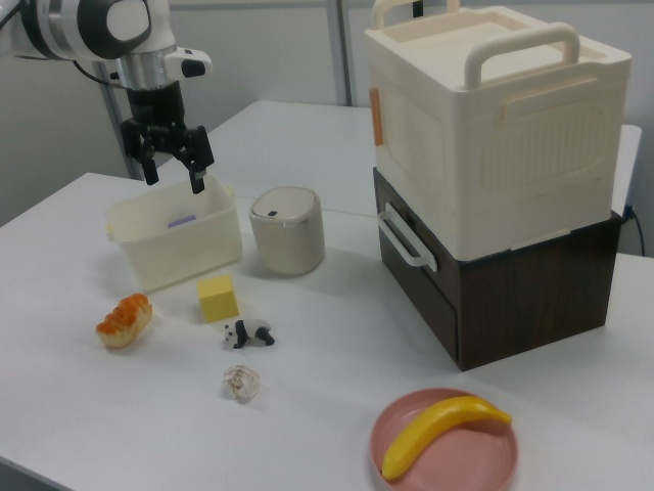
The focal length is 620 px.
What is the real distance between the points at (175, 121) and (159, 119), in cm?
2.3
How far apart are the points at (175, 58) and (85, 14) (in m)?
0.15
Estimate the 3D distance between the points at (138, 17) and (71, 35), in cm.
8.5
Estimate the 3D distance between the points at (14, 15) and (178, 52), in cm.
20.4
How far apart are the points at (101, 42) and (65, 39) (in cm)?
4.3
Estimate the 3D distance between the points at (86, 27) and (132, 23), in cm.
6.0
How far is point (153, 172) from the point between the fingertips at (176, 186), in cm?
4.7
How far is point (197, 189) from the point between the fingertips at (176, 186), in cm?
5.0
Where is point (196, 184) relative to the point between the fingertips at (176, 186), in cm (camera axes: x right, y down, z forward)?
3.9, 0.0, -3.4
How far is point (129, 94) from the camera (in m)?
0.88
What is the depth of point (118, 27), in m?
0.75
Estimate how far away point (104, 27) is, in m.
0.73
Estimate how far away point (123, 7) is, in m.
0.75
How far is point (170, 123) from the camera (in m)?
0.90
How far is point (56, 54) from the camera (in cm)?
77.3
